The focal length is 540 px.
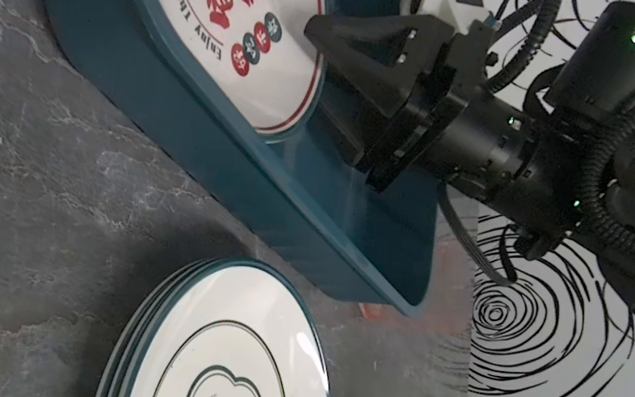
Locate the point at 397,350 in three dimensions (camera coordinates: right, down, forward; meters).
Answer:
(0.077, 0.149, 0.585)

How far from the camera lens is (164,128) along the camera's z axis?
0.850ft

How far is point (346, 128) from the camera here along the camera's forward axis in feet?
1.311

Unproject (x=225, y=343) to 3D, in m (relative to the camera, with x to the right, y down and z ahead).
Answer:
(-0.053, 0.078, 0.302)

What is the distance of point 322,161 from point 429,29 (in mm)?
121

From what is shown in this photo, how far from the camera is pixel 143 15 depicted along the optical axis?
0.187 m

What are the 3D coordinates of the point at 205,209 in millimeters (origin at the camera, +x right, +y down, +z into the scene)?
(-68, 6, 320)

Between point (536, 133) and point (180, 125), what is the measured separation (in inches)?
9.32

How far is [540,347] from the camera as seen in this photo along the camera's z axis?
2.875 ft

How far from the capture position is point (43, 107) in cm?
22.2

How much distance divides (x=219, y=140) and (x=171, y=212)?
65 mm

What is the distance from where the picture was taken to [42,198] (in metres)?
0.216

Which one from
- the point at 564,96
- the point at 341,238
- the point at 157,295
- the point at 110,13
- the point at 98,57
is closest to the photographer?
the point at 110,13

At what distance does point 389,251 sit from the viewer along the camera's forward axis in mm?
470

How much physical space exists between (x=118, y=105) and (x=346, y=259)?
15.2 centimetres

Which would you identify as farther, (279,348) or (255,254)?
(255,254)

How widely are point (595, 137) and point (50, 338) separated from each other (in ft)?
1.084

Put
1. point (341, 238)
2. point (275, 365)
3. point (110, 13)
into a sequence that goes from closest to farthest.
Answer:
point (110, 13), point (341, 238), point (275, 365)

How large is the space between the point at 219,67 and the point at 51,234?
138 millimetres

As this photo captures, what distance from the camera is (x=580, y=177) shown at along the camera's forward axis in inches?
14.97

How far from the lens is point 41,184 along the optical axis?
216mm

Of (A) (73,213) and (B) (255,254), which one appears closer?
(A) (73,213)

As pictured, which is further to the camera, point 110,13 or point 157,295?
point 157,295
